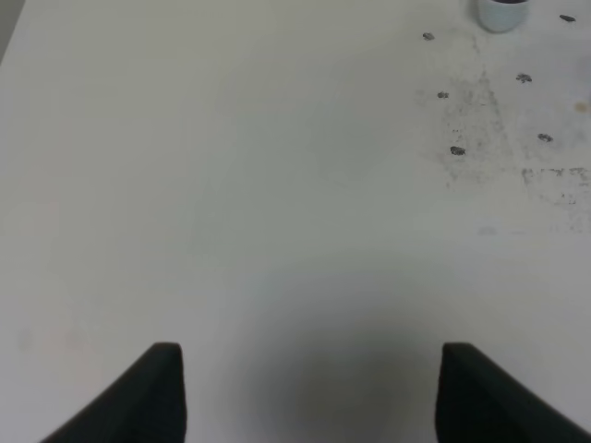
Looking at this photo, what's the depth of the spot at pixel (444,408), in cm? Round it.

approximately 12 centimeters

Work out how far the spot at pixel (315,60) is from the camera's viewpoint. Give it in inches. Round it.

approximately 21 inches

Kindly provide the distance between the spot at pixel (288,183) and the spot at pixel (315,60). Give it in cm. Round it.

approximately 14 centimeters

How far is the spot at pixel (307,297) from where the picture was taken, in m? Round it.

approximately 0.39 meters

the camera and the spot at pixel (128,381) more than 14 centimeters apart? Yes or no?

no

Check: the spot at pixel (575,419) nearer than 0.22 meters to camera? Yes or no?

no

